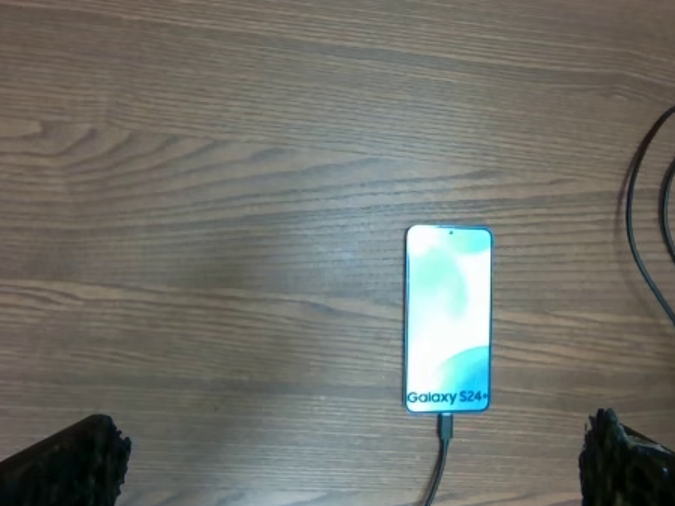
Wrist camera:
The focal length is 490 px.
**How far should the hand move laterally to line up with the phone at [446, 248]?**
With respect to the gripper tips, the lateral displacement of the phone is 7.3 cm to the right.

**Find the depth of the phone.**
The phone lies at roughly 41.5 cm from the camera.

